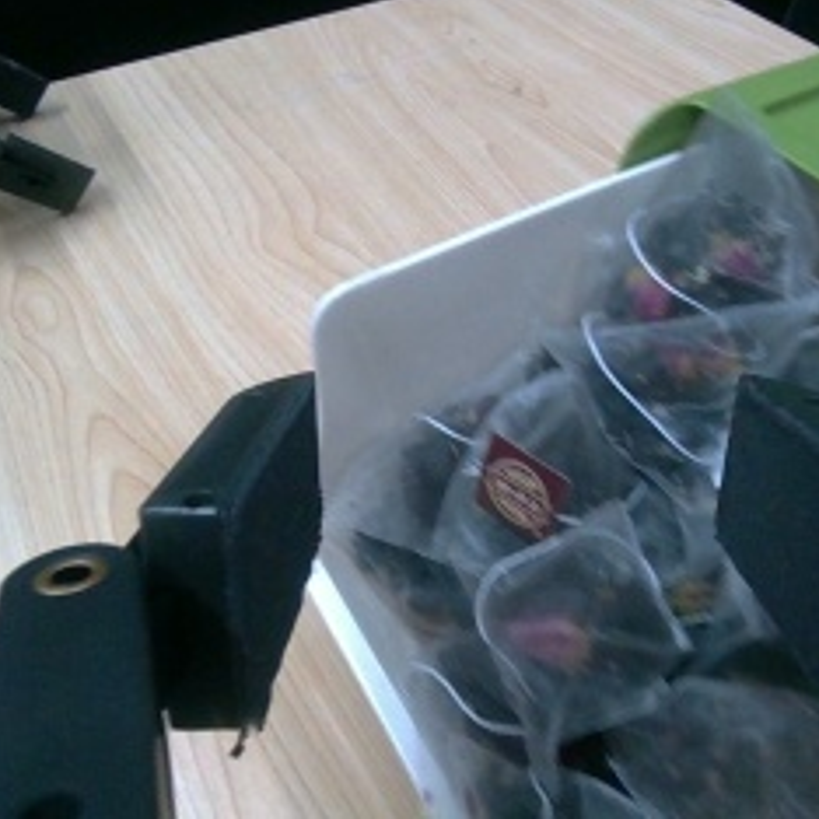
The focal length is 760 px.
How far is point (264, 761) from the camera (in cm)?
20.5
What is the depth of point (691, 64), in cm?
46.2
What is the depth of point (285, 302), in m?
0.32
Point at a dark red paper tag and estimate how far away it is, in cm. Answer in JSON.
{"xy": [523, 488], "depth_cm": 15.9}
